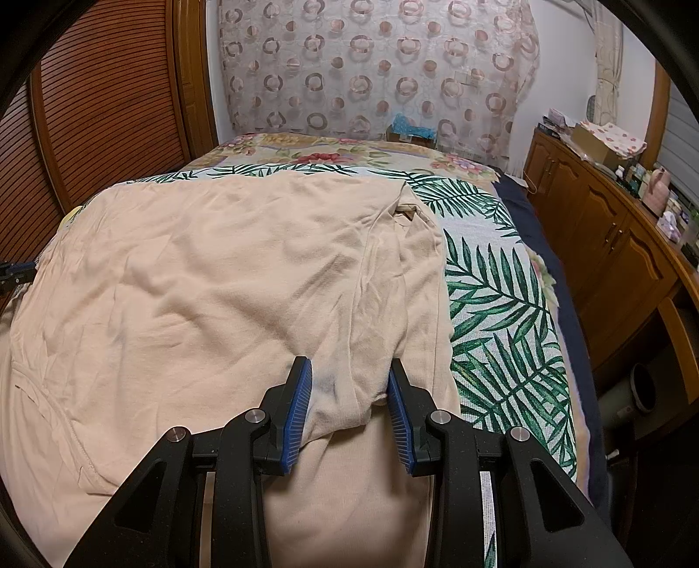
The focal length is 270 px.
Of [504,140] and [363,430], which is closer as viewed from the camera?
[363,430]

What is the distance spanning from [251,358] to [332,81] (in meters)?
1.92

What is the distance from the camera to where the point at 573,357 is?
45.2 centimetres

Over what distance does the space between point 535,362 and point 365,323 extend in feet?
0.40

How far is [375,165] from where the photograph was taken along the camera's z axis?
951mm

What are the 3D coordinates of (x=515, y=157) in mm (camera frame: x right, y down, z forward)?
(1204, -1010, 1461)

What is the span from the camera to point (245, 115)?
1.61 meters

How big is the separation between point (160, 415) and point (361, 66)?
1953 mm

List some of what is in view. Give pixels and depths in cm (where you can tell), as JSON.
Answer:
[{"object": "wooden cabinet", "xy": [612, 245]}, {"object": "garment", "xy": [219, 284], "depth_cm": 16.5}, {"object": "grey cylinder", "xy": [634, 393]}]

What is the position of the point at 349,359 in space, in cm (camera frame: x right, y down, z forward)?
(0.1, 3.0, 13.2)

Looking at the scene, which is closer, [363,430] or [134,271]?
[363,430]

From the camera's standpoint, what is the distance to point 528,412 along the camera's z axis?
12.8 centimetres

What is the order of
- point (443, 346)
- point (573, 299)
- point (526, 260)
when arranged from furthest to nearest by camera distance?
point (573, 299) → point (526, 260) → point (443, 346)

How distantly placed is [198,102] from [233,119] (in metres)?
0.43

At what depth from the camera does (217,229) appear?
0.672ft

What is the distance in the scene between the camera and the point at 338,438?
0.12 m

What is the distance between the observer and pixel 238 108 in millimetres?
1563

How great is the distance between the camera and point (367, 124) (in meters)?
1.58
